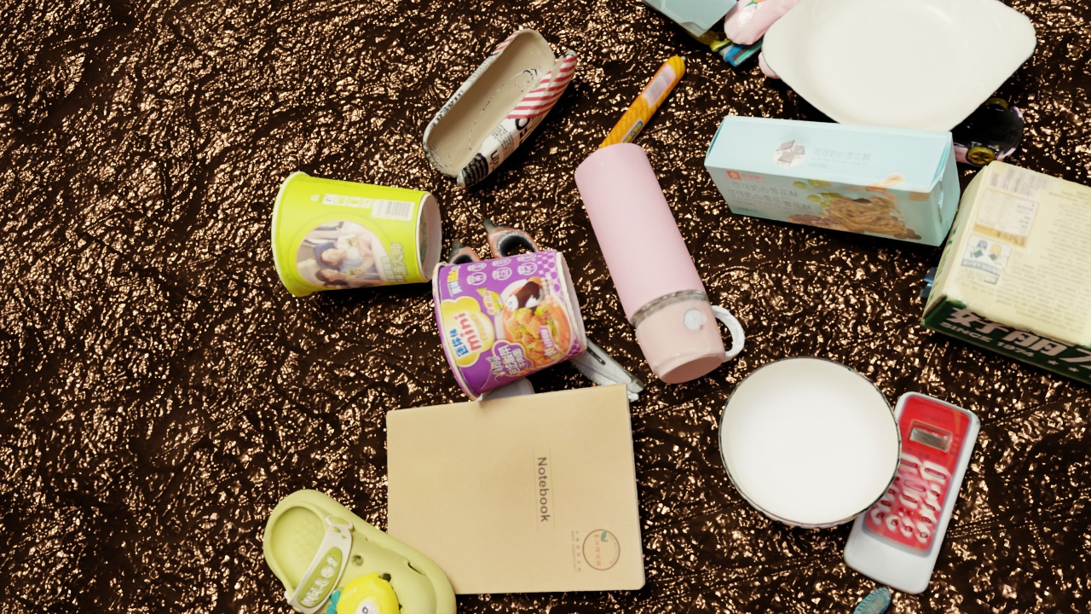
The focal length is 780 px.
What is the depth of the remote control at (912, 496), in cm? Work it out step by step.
Edges: (945, 402), (879, 583)
Actual span parallel to the image plane: about 13.4 cm
Apparent span = sqrt((945 - 879)^2 + (583 - 402)^2) = 193 px
Depth = focal length * actual span / apparent span = 780 * 13.4 / 193 = 54.2 cm
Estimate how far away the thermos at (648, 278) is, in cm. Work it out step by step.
Edges: (589, 155), (710, 371)
Actual span parallel to the image plane: about 20.2 cm
Apparent span = sqrt((710 - 589)^2 + (371 - 155)^2) = 248 px
Depth = focal length * actual span / apparent span = 780 * 20.2 / 248 = 63.5 cm
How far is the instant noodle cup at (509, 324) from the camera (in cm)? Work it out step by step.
Edges: (439, 336), (577, 301)
Actual span parallel to the image plane: about 11.1 cm
Apparent span = sqrt((577 - 439)^2 + (336 - 301)^2) = 142 px
Depth = focal length * actual span / apparent span = 780 * 11.1 / 142 = 61.0 cm
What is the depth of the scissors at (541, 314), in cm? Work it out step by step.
Edges: (456, 381), (642, 382)
Actual span parallel to the image plane: about 15.9 cm
Apparent span = sqrt((642 - 456)^2 + (382 - 381)^2) = 186 px
Depth = focal length * actual span / apparent span = 780 * 15.9 / 186 = 66.7 cm
